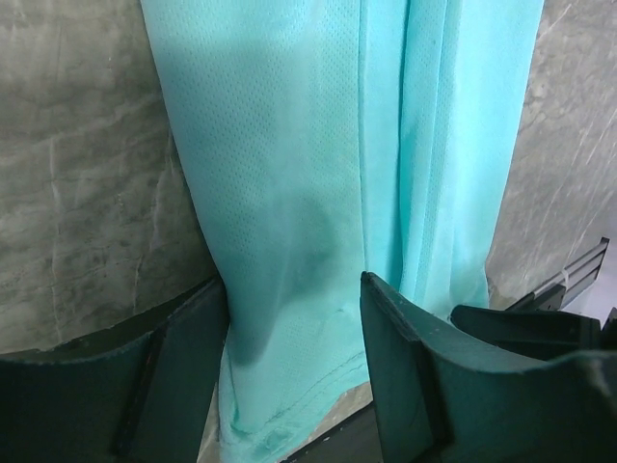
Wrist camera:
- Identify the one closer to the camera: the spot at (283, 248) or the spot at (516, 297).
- the spot at (283, 248)
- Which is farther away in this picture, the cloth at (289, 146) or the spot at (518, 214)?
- the spot at (518, 214)
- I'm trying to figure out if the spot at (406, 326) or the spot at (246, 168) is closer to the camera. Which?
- the spot at (406, 326)
